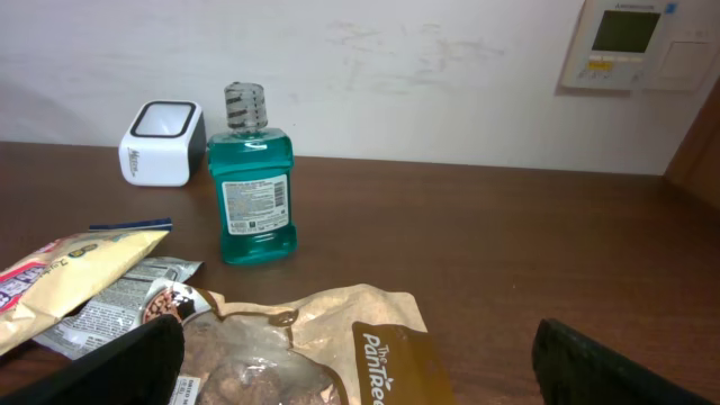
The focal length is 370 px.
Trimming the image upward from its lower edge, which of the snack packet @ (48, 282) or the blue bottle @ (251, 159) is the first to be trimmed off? the snack packet
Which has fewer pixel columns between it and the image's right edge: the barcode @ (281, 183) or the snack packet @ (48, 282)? the barcode
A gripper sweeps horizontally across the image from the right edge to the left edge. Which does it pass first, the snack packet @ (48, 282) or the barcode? the barcode
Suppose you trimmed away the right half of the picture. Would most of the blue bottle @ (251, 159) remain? yes
